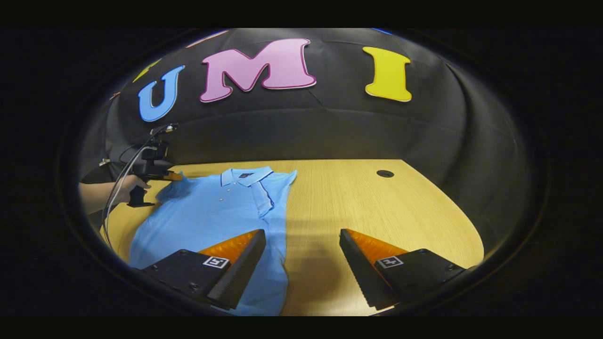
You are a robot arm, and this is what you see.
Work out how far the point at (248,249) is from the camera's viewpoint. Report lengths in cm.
~9.9 centimetres
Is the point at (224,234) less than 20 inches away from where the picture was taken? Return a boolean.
true
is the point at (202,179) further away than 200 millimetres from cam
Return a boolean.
true
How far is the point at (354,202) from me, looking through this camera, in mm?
~295 millimetres
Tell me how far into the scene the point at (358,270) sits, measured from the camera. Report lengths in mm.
~84 millimetres
